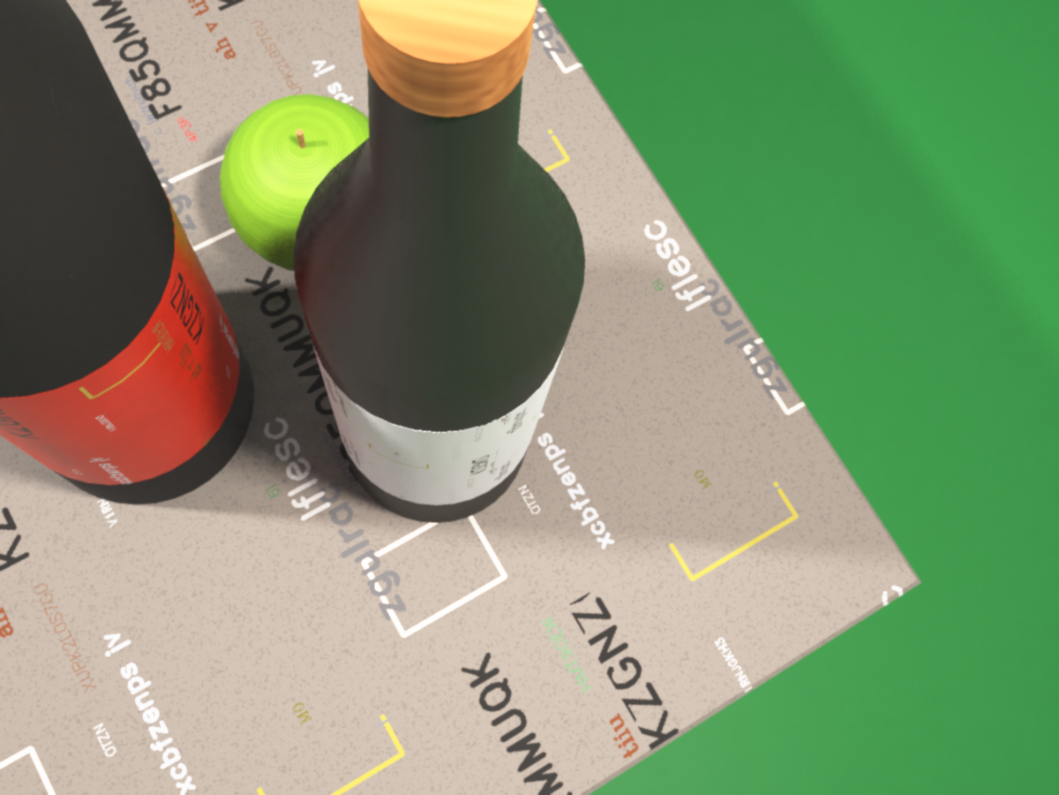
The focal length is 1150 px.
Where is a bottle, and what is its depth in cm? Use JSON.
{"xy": [439, 262], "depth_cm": 25.3}
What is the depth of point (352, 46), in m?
0.52
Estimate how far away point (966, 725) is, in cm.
117.0
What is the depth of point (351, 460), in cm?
43.6
